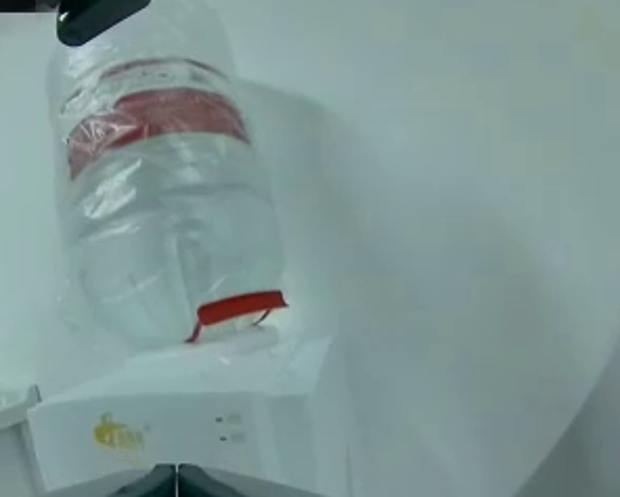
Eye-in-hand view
I need to know if point 34,227 is closer than 110 cm to the camera. (Y/N) Y
I need to know if point 264,133 is closer than 70 cm to the camera. (Y/N) Y
I need to know if point 388,294 is closer than 20 cm to the camera. (Y/N) N
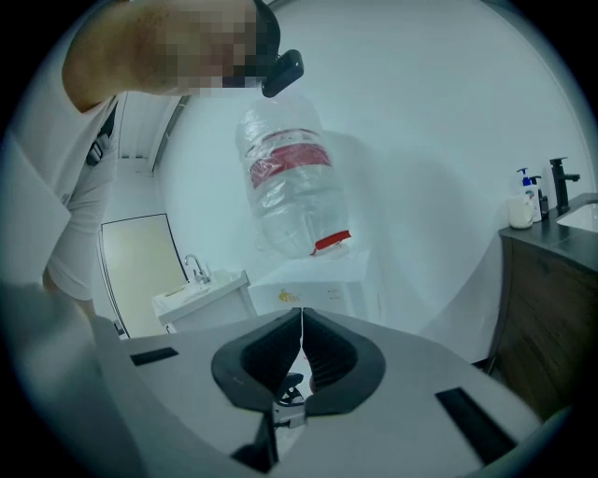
I need to know if point 170,216 is closer than 220 cm to the camera. (Y/N) Y
I need to know if point 288,202 is closer than 57 cm to the camera. (Y/N) Y
I need to know if point 315,242 is closer than 15 cm to the camera. (Y/N) N
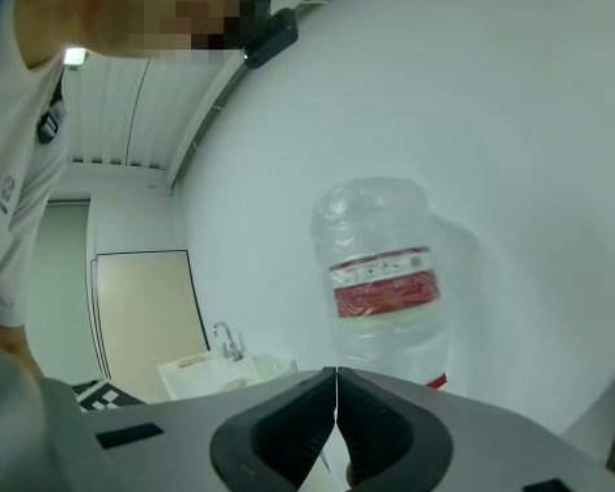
I need to know if point 203,377 is closer than 64 cm to the camera. (Y/N) N
I need to know if point 490,325 is closer than 80 cm to the camera. (Y/N) Y
I need to know if point 448,255 is closer than 30 cm to the camera. (Y/N) N
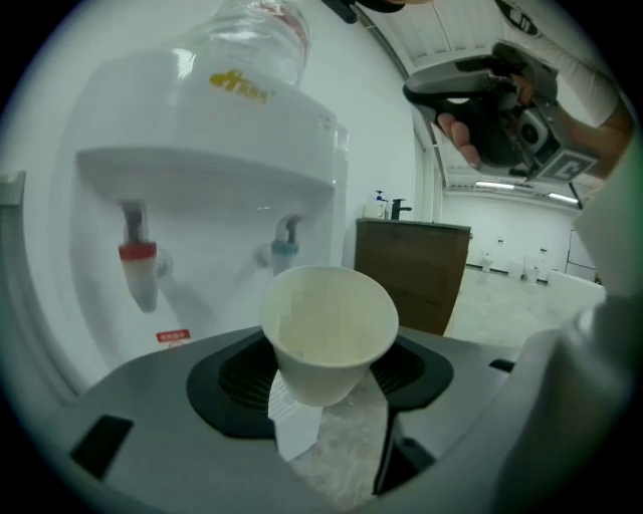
I need to know if point 232,279 is closer than 8 cm to the camera. (Y/N) N
I need to know if point 366,176 is closer than 100 cm to the camera. (Y/N) Y
I need to know if point 399,249 is closer than 100 cm to the camera. (Y/N) Y
